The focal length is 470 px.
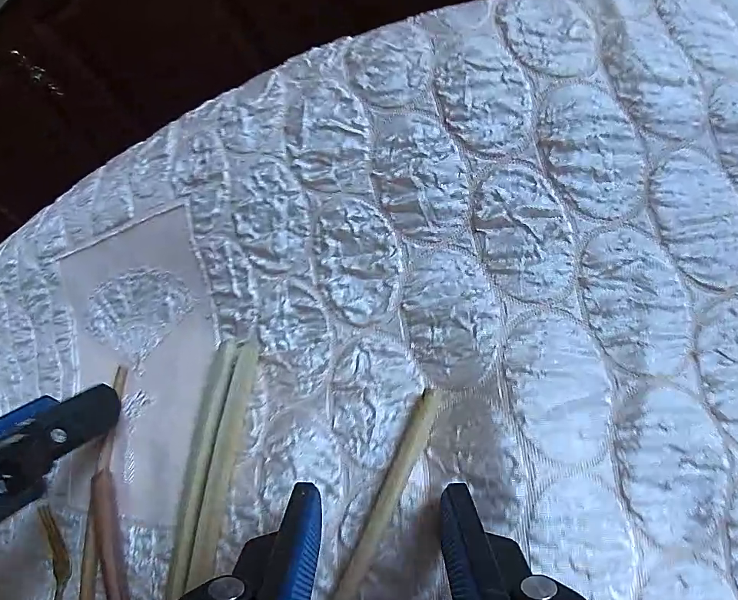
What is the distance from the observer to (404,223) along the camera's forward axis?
0.15 meters

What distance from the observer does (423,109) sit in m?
0.15

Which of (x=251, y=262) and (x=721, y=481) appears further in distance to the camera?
(x=251, y=262)

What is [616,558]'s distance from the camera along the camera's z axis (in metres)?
0.10

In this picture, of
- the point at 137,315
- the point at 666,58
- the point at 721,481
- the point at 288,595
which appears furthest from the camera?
the point at 137,315

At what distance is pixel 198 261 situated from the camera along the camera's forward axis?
18.4cm

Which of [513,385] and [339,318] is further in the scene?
[339,318]

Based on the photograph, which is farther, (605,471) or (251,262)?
(251,262)

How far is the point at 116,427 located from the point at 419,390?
139 millimetres

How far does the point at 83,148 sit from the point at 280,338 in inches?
35.17

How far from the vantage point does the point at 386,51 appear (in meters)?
0.15

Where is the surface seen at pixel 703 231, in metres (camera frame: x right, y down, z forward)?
(0.099, -0.025, 0.116)

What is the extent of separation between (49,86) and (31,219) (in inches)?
26.23

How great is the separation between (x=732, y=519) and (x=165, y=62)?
0.87 meters

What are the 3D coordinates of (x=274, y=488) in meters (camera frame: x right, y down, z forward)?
(-0.031, 0.061, 0.144)

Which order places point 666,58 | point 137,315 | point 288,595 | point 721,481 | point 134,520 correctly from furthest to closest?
point 137,315
point 134,520
point 666,58
point 721,481
point 288,595

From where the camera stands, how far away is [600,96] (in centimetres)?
12.9

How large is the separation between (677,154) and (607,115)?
0.98 inches

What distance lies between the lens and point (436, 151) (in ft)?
0.49

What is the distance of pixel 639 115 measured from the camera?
12.5cm

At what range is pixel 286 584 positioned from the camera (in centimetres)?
7.2

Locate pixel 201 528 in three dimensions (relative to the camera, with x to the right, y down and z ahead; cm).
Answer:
(-6.0, 7.8, 14.6)

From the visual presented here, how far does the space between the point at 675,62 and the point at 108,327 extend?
10.20 inches
